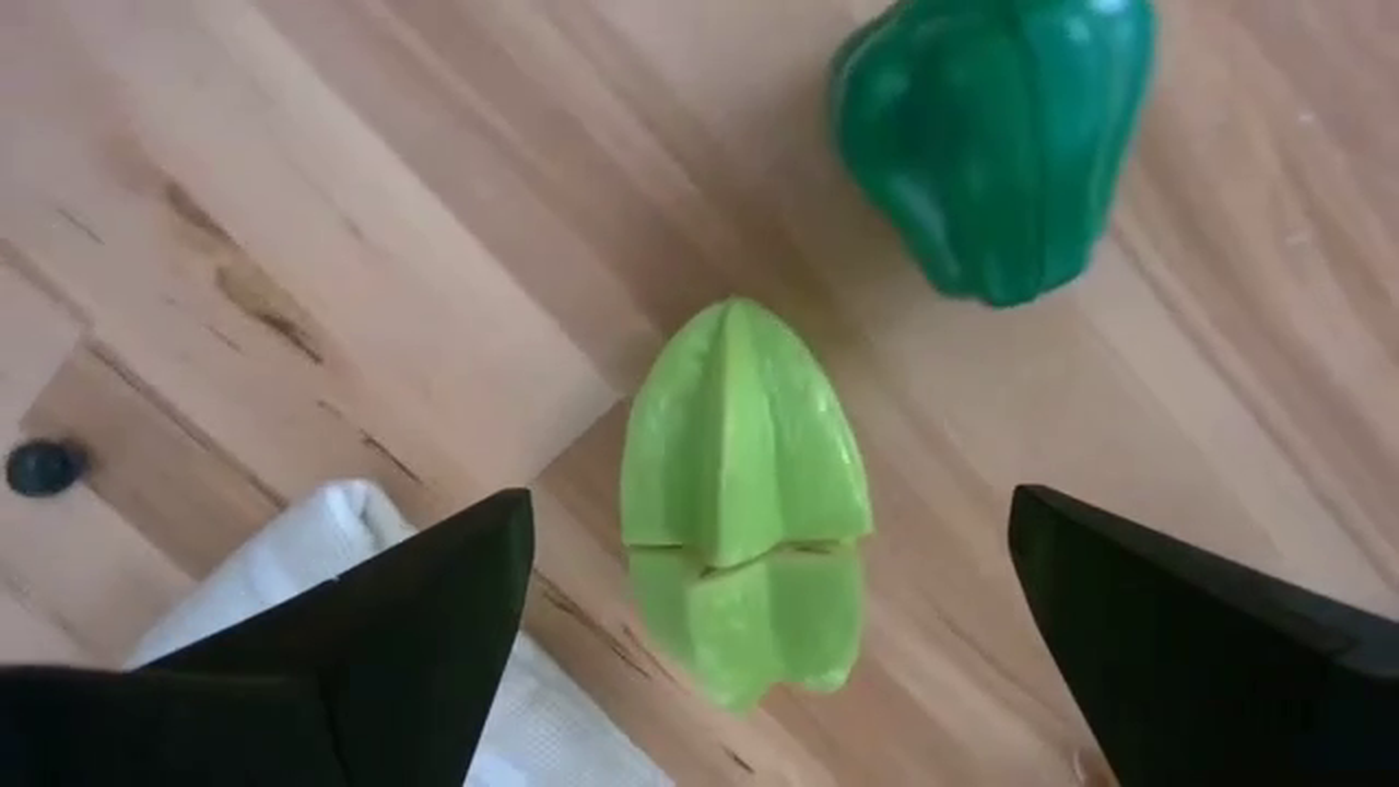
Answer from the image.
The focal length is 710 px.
how long the light-green fruit in real life
Roughly 3.1in.
Teleop here, how wide is the light-green fruit so I can set the jaws?
Roughly 1.9in.
